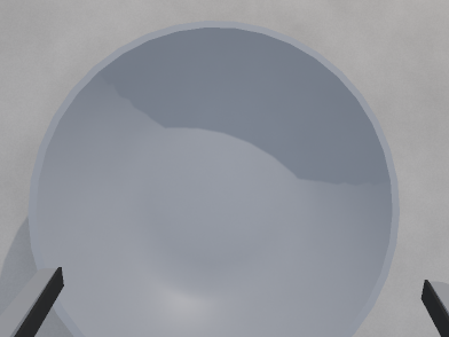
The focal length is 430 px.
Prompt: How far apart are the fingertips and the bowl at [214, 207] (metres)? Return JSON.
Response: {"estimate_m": 0.071}

